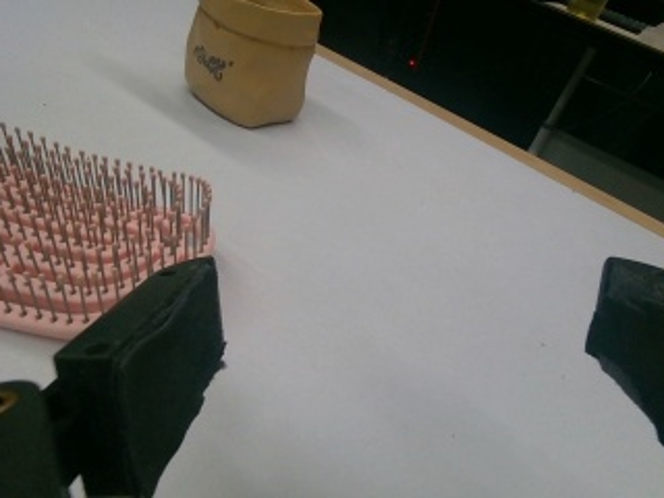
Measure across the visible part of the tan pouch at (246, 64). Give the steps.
True span ~ 8.5 cm
Edges: (185, 64), (310, 64)
Apparent span = 310 - 185 = 125 px
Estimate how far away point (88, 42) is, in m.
0.335
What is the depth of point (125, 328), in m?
0.066
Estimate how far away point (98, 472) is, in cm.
6.1
